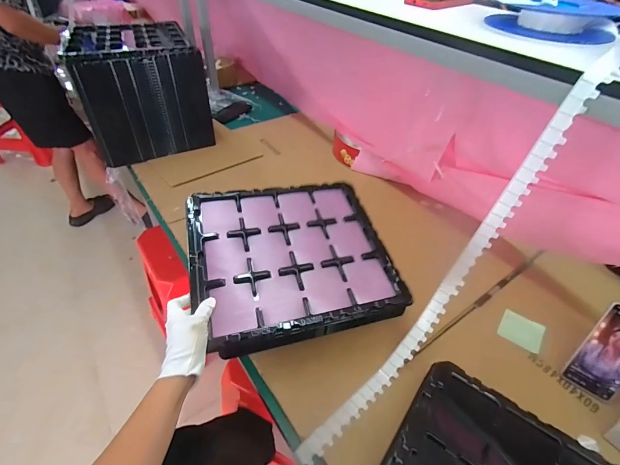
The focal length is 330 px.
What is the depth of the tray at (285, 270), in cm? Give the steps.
Edges: (190, 297), (412, 297)
Real size ≈ 43.0 cm
Size in pixels = 412 - 190 = 222 px
Distance from the camera = focal length * real size / size in pixels = 330 * 43.0 / 222 = 63.9 cm
